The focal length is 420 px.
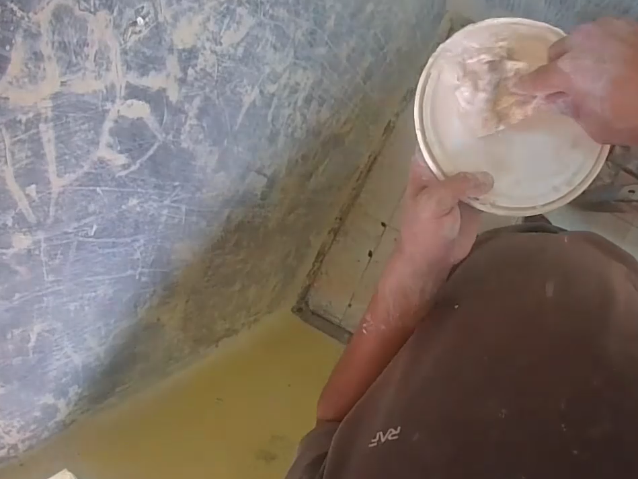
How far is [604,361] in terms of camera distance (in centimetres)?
20.9

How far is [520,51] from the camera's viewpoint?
0.302 metres

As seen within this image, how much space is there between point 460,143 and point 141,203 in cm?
41.5

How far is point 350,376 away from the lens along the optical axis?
0.402 meters

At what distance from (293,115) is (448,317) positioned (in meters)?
0.541

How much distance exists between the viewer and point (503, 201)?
32.4cm

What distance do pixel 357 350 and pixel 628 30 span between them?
364 millimetres

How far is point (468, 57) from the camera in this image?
12.54 inches

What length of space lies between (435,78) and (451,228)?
130mm

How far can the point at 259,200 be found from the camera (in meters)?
0.850

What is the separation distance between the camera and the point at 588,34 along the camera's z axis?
0.192m

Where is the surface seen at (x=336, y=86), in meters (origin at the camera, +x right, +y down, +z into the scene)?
(0.027, -0.323, 0.849)

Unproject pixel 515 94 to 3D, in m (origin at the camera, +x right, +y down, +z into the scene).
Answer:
(0.154, -0.117, 0.289)

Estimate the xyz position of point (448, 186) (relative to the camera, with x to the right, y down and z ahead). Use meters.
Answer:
(0.101, -0.042, 0.313)

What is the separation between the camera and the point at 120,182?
0.467 metres

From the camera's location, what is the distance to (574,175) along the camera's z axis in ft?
1.008
